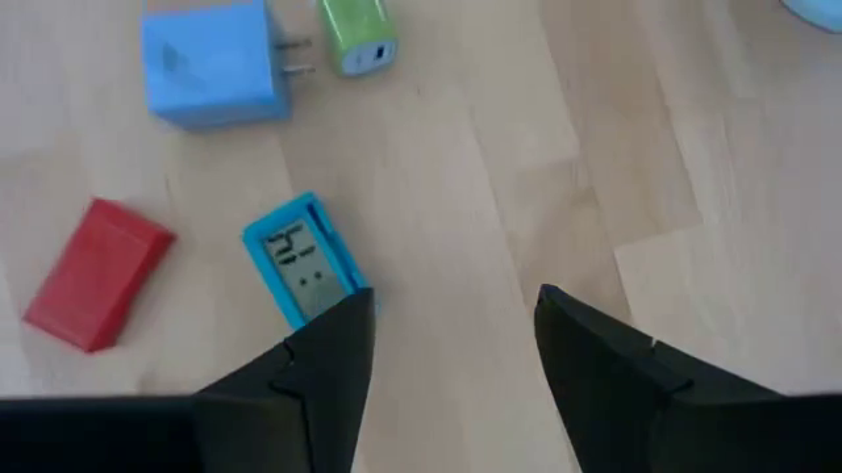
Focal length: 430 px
Question: The red block at (96,275) sits toward which compass direction, east or west, if this photo was taken with the camera level and looking south?
Answer: East.

Question: Would a block dropped immediately to the image-right of the teal block at (304,275) crowd the space between the teal block at (304,275) and the red block at (96,275)?
Answer: No.

